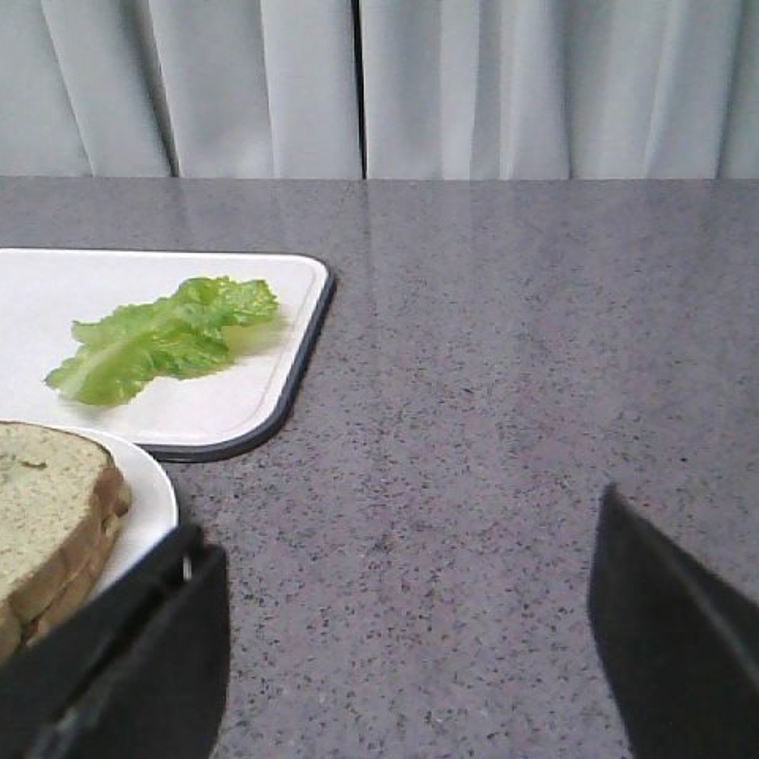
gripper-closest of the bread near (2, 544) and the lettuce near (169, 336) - The bread.
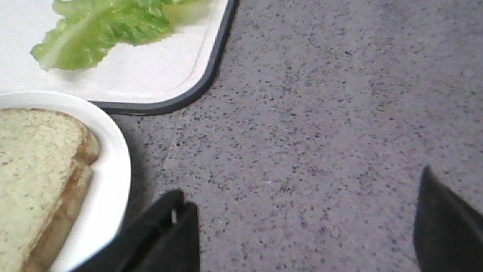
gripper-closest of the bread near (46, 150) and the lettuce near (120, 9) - The bread.
